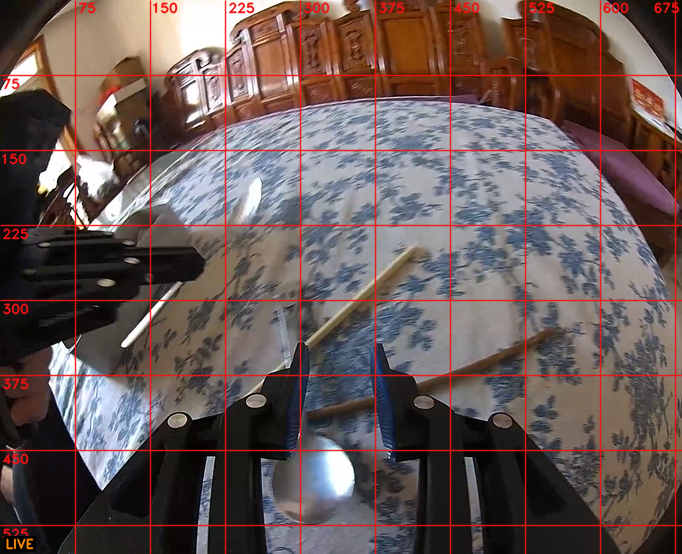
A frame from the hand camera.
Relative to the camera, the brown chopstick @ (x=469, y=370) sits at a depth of 132 millimetres.
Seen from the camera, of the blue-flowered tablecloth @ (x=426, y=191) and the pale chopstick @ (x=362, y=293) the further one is the blue-flowered tablecloth.
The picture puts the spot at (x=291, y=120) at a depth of 535 millimetres.
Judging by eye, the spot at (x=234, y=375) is 161 millimetres from the camera.
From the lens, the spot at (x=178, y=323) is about 201 millimetres away.
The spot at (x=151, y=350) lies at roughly 189 millimetres from the camera.
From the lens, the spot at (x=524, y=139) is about 297 millimetres away.
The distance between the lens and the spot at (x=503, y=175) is 240 millimetres.
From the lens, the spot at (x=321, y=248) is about 218 millimetres away.
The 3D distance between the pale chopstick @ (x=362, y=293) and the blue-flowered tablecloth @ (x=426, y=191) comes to 138 millimetres.
